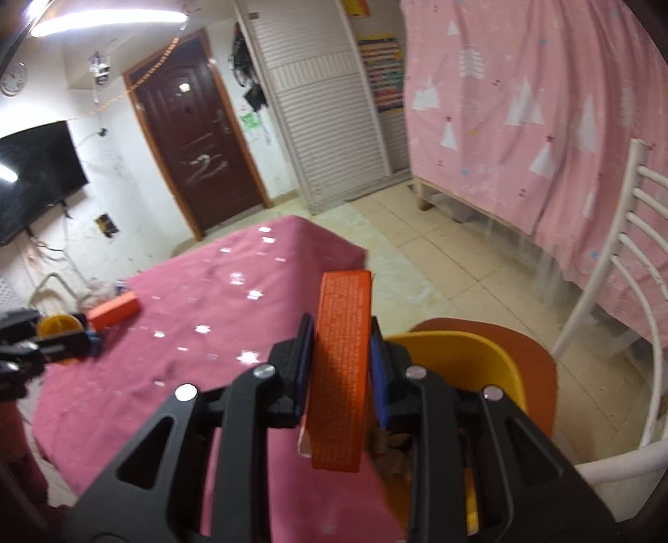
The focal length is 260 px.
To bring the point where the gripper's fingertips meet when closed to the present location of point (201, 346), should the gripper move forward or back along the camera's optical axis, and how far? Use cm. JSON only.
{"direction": "forward", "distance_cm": 6.9}

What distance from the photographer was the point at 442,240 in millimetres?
1398

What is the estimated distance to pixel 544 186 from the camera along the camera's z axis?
72.1 centimetres

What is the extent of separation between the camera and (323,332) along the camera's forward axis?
10.5cm

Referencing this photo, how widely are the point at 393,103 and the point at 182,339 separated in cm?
222.1

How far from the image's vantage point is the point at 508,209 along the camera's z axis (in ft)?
3.061

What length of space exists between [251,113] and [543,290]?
253.7 cm

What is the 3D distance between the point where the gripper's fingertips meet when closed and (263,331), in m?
0.093

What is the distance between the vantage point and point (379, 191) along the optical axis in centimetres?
211.7

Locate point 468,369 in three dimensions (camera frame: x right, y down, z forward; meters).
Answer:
(0.164, 0.133, 0.275)

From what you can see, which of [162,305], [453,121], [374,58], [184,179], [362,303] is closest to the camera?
[362,303]

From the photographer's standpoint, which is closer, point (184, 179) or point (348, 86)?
point (348, 86)

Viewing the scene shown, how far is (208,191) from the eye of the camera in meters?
2.291

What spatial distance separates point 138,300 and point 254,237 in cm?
19.8

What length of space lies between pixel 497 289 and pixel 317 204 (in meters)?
1.511

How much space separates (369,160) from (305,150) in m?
0.542

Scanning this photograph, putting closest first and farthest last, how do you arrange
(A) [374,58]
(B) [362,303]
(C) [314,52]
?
(B) [362,303] → (C) [314,52] → (A) [374,58]

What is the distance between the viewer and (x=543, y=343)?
0.734 m

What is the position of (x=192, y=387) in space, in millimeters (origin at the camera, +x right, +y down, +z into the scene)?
(-46, 39, 65)

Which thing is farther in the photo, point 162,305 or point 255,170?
point 255,170

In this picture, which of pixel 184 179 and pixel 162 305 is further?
pixel 184 179

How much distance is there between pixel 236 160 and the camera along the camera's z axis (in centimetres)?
222.8

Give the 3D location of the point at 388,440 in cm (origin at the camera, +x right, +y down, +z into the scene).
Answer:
(8.3, 29.1, 34.5)

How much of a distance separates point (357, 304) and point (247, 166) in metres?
2.550

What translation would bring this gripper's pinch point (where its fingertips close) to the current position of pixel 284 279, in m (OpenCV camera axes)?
(-0.053, -0.021, 0.114)

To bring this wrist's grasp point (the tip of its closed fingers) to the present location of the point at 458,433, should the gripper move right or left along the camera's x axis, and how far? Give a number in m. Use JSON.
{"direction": "right", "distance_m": 0.030}

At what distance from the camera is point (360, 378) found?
0.298 ft
